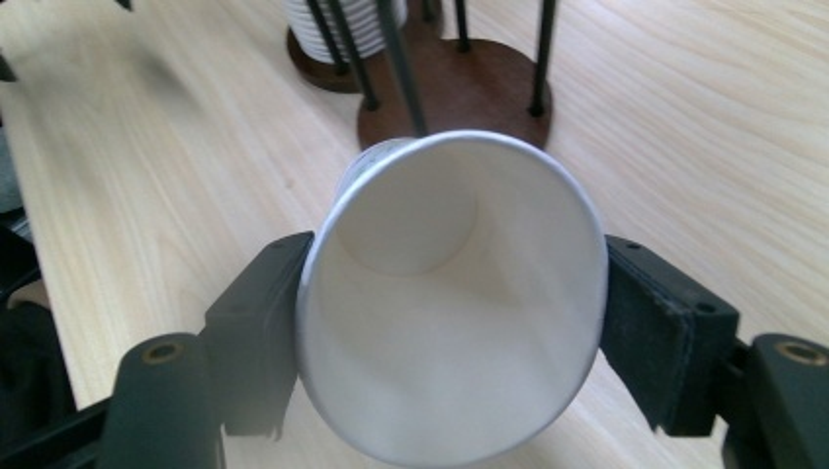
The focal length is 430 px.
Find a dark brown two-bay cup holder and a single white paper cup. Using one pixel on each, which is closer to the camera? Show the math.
Dark brown two-bay cup holder: pixel (470, 94), depth ~ 23.2 cm
Single white paper cup: pixel (454, 292), depth ~ 14.1 cm
Compare the depths: 14.1 < 23.2
Closer to the camera: single white paper cup
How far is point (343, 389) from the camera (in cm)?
8.6
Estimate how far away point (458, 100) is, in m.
0.232
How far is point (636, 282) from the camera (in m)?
0.077
